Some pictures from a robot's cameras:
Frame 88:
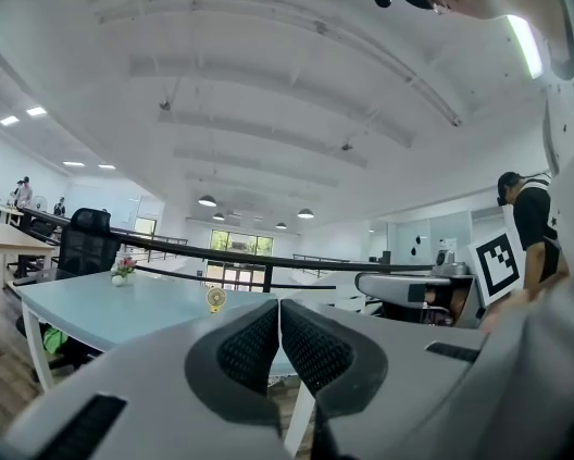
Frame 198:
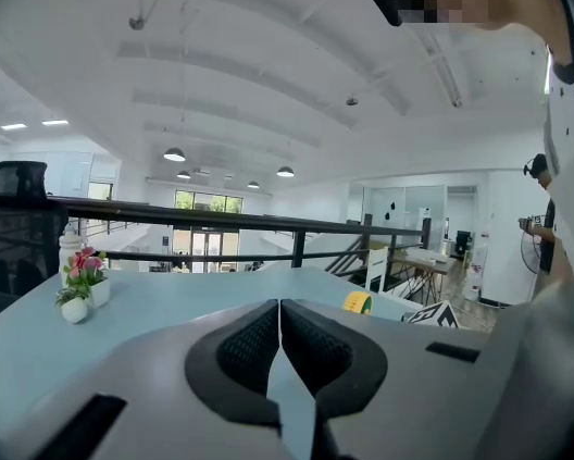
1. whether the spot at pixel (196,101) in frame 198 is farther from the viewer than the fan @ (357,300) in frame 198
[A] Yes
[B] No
A
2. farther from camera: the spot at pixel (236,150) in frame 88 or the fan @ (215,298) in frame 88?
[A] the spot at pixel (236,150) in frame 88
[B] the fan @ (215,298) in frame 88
A
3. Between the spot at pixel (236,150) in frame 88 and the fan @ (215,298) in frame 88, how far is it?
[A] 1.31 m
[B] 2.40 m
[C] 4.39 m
C
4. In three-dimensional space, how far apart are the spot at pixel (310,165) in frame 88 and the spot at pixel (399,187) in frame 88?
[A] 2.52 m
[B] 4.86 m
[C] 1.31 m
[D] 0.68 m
A
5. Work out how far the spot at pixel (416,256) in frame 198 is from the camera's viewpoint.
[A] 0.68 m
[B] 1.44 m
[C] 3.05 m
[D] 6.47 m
B
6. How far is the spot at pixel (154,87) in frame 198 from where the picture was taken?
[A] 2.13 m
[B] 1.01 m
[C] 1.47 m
A
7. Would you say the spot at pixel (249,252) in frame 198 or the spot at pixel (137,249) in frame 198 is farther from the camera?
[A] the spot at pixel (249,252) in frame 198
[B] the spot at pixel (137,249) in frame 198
A
